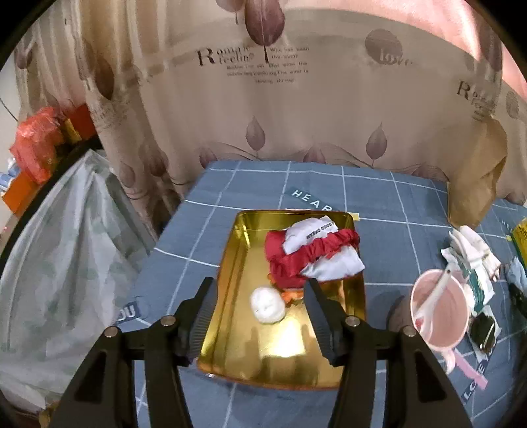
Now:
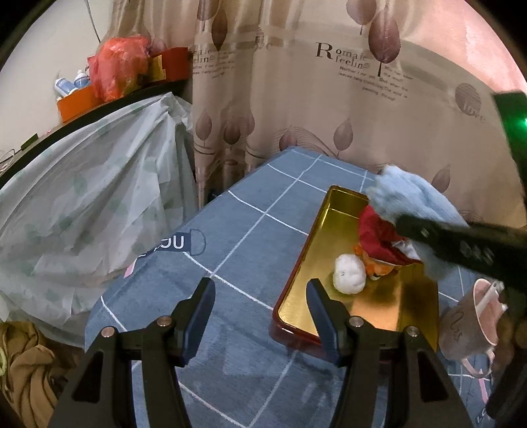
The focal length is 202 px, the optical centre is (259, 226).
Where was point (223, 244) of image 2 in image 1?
[163, 302]
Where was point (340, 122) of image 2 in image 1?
[247, 124]
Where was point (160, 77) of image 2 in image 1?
[77, 138]
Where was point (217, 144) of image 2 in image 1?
[147, 182]
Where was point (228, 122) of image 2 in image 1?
[150, 158]
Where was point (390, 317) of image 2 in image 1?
hidden
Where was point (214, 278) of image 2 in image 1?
hidden
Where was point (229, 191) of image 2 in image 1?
[156, 246]
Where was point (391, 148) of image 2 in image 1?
[308, 131]
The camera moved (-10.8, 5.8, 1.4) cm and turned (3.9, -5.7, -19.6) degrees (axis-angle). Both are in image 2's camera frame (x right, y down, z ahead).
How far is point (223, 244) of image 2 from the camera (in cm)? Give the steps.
In image 1: (163, 302)
Lens distortion: too large to triangulate
Estimated depth: about 26.6 cm
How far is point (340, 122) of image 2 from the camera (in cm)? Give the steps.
In image 1: (247, 124)
Lens distortion: too large to triangulate
Estimated depth: about 41.8 cm
